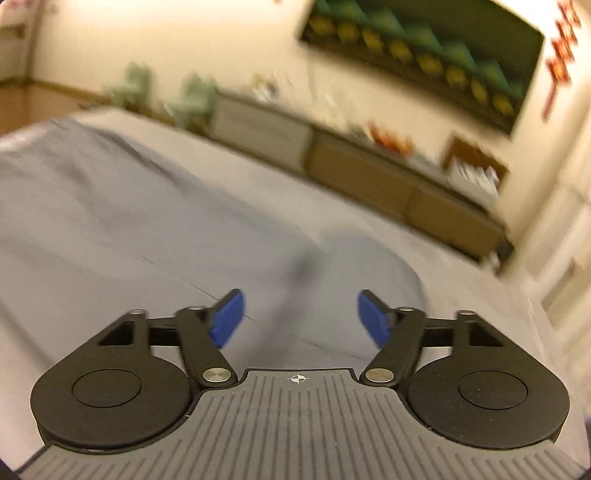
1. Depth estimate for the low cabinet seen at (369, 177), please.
Roughly 4.3 feet.
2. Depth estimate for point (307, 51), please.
Roughly 4.8 feet.
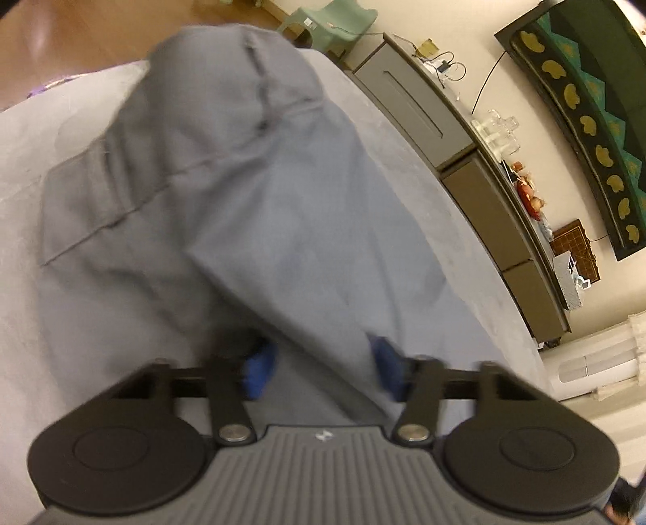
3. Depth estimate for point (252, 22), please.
Roughly 4.2 feet.
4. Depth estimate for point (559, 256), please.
Roughly 4.2 feet.
